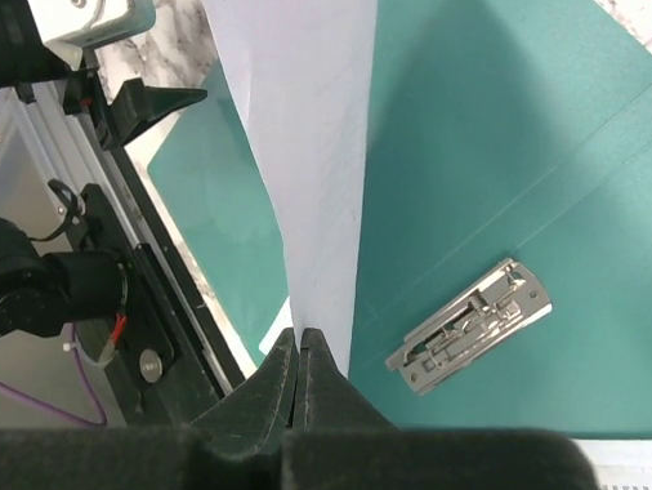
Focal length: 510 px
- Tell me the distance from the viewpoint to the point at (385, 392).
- 31.9 centimetres.
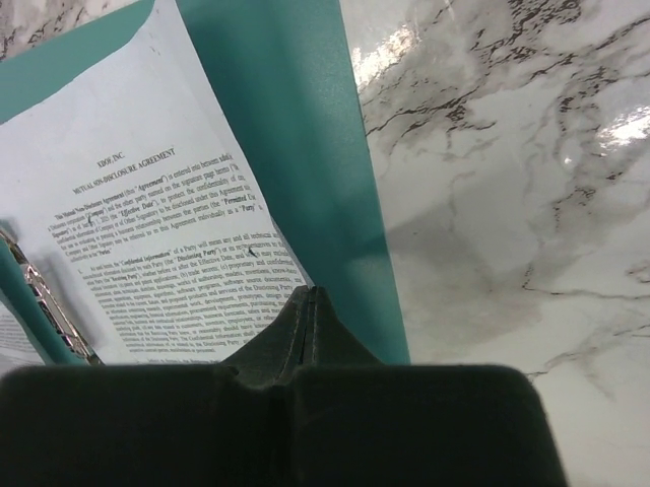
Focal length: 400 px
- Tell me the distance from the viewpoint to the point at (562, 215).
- 12.7 centimetres.
